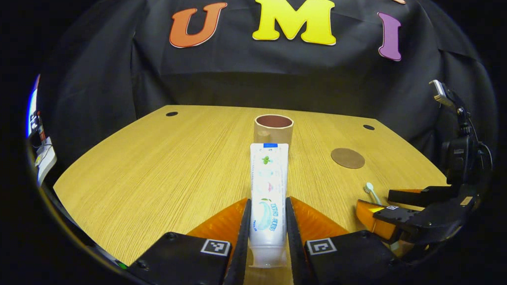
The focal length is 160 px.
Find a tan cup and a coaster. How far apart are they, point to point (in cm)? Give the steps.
Tan cup: pixel (273, 129), depth ≈ 26.6 cm
Coaster: pixel (347, 158), depth ≈ 35.0 cm
Gap in the image plane ≈ 19.9 cm
Depth gap = 35.0 - 26.6 = 8.4 cm
Straight-line distance = √(gap in the image plane² + depth gap²) = √(19.9² + 8.4²) = 21.6 cm
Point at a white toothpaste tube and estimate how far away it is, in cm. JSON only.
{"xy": [268, 187], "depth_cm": 13.4}
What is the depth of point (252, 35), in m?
0.51
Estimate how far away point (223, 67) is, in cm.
57.6
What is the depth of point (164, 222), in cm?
16.0
